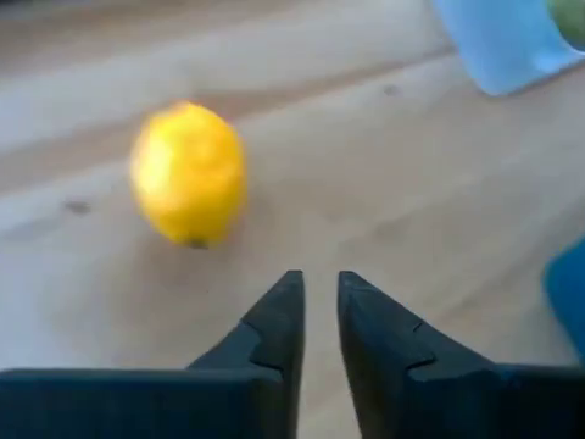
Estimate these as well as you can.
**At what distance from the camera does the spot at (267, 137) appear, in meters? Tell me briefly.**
In this image, the depth of the spot at (267, 137) is roughly 0.230 m.

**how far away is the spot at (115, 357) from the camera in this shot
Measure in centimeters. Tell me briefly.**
Seen from the camera, the spot at (115, 357) lies at a depth of 18.6 cm.

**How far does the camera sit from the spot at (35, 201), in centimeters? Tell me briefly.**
Measured from the camera, the spot at (35, 201) is 18.9 cm away.

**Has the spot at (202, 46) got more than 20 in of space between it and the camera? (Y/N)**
N

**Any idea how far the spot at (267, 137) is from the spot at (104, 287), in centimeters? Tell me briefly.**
Measured in 3D, the distance from the spot at (267, 137) to the spot at (104, 287) is 11.9 cm.

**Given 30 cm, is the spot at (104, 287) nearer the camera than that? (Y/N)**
Y

